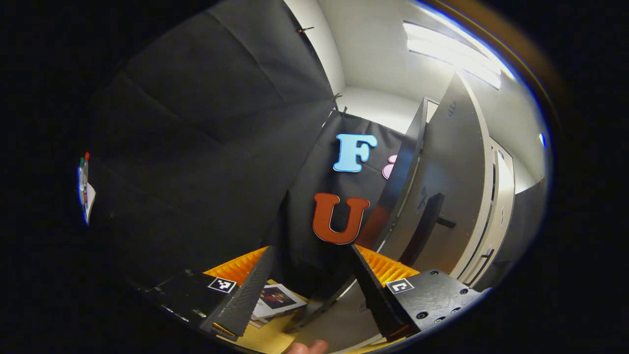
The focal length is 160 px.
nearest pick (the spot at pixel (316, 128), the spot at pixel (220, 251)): the spot at pixel (220, 251)
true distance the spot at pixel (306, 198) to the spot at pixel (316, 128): 53 centimeters
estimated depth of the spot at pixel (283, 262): 83 centimeters
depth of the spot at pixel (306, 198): 95 centimeters
